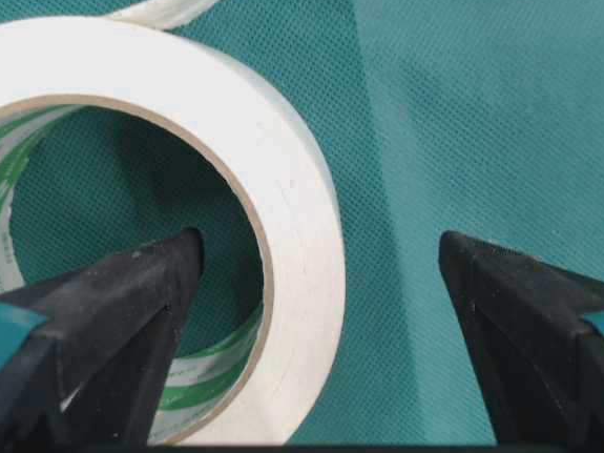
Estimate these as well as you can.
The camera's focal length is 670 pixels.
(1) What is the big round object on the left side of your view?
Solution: A roll of white tape
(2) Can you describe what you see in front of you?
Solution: A roll of white tape with a green and white inner core lies on teal textured fabric, partly cut off by the left edge of the view. A curved white strip shows at the top. My two dark gripper fingers reach in from the lower corners, with the near rim of the roll between them.
(3) What distance is the tape roll near (189, 210) from the camera at?
Solution: approximately 18.1 centimeters
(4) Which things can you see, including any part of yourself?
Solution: Tape roll, curved white strip, teal fabric, my two dark gripper fingers
(5) Judge whether the spot at pixel (356, 370) lies more than 11 centimeters away from the camera.
Solution: yes
(6) Which is nearer to the camera, would you say: the spot at pixel (325, 272) or the spot at pixel (416, 93)?
Solution: the spot at pixel (325, 272)
(7) Camera distance of the spot at pixel (403, 434)?
Solution: approximately 19.0 centimeters
